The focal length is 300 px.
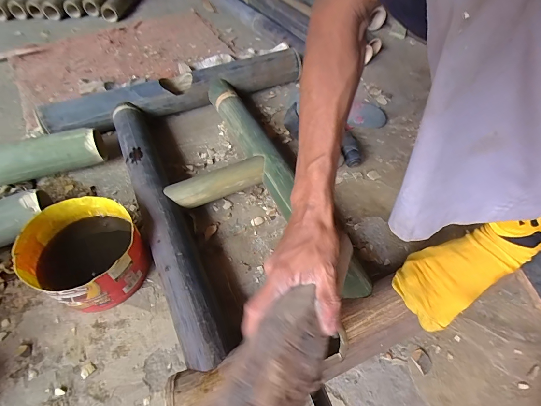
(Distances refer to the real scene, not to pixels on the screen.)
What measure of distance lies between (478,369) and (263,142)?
492 millimetres

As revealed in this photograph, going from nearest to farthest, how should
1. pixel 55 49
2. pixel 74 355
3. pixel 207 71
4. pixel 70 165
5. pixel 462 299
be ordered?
pixel 462 299 < pixel 74 355 < pixel 70 165 < pixel 207 71 < pixel 55 49

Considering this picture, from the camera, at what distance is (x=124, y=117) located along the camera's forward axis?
2.057 ft

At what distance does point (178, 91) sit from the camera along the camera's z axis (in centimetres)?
74.9

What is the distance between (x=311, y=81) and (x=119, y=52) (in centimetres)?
83.1

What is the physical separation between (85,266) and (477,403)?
2.049 feet

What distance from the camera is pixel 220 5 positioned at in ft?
3.36

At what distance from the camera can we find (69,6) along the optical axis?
109.0 cm

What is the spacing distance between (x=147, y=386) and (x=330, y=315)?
29.1 cm

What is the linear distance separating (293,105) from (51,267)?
57.3 centimetres

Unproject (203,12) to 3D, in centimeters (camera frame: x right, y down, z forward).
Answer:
(-23.6, -66.5, 106.2)

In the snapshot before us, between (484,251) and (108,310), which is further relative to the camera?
(108,310)

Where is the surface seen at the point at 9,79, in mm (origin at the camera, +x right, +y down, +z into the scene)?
(-718, -339, 837)

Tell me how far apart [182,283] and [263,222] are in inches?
7.66

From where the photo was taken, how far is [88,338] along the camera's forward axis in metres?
0.44

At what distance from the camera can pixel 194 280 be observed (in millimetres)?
429

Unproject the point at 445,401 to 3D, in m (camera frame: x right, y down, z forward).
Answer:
(0.234, 0.265, 0.405)

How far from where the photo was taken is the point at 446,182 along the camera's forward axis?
0.26 meters

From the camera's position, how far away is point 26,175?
0.57 meters

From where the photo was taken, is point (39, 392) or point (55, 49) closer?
point (39, 392)

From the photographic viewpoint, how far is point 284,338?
10.16 inches

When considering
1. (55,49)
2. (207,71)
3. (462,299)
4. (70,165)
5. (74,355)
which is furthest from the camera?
(55,49)

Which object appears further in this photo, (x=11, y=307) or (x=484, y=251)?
(x=11, y=307)
